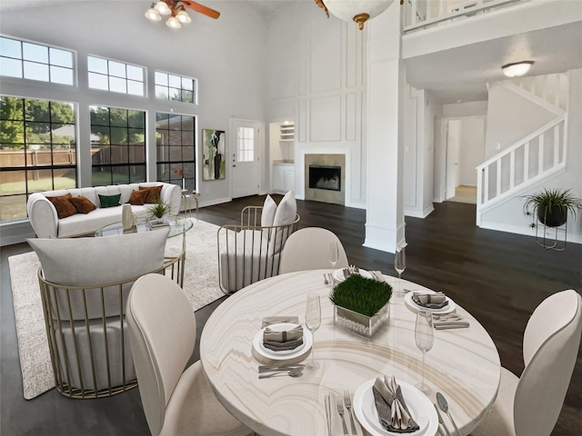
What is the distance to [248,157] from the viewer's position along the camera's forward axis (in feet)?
29.8

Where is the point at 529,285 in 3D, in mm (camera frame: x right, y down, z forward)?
(2406, 683, 3273)

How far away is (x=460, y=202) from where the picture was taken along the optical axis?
8281mm

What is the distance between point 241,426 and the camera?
3.60 feet

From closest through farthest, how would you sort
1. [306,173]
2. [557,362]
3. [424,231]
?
[557,362]
[424,231]
[306,173]

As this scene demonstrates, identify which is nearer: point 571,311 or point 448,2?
point 571,311

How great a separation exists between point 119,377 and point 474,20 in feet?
15.3

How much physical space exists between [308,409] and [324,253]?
1244mm

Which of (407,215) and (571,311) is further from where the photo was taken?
(407,215)

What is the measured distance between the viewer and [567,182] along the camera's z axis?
4.73 metres

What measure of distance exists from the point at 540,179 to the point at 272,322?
5464 millimetres

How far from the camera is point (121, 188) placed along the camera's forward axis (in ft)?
18.6

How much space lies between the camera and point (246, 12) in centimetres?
838

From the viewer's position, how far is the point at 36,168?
520 cm

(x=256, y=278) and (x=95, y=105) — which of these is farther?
(x=95, y=105)

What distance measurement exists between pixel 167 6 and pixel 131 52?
1784mm

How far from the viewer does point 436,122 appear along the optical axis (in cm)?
755

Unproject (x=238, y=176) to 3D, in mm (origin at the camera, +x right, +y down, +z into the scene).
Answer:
(-1414, -1119, 8781)

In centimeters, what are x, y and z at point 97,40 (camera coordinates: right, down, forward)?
(-337, -310, 567)

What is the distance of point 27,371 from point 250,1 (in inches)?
354

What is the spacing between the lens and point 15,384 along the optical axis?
6.25 ft

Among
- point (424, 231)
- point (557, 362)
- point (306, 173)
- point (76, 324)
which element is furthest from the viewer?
point (306, 173)

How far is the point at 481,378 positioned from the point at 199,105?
775 cm
